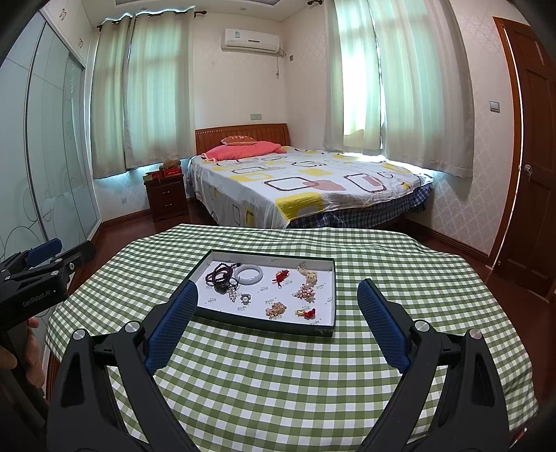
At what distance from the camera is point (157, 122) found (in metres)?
2.046

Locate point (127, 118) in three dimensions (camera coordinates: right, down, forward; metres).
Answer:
(-1.718, -1.210, 1.770)

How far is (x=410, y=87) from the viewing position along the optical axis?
124.1 centimetres

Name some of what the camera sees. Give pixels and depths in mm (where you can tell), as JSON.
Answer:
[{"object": "white bangle", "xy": [247, 274]}, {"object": "red knot charm", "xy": [280, 276], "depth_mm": 495}, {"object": "ring", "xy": [246, 297]}, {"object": "wooden door", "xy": [535, 156]}, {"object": "shallow dark-green tray", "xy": [268, 325], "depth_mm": 350}]

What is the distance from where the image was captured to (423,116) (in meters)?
1.228

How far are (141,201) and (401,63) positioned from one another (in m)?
3.175

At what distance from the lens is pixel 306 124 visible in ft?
8.631

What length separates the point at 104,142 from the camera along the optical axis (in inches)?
67.99

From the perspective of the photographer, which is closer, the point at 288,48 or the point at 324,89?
the point at 324,89

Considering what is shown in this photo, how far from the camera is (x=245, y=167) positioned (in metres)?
1.622

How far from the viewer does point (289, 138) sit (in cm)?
305.2

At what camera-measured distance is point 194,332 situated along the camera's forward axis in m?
0.352

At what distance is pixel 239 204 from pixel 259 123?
7.168 feet

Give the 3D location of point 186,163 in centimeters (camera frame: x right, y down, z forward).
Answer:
(-113.5, -75.0, 239.4)

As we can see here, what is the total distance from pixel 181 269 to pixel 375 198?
101.2 centimetres

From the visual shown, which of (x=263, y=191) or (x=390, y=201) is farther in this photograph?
(x=390, y=201)

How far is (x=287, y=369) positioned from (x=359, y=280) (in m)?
0.279

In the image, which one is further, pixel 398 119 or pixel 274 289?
pixel 398 119
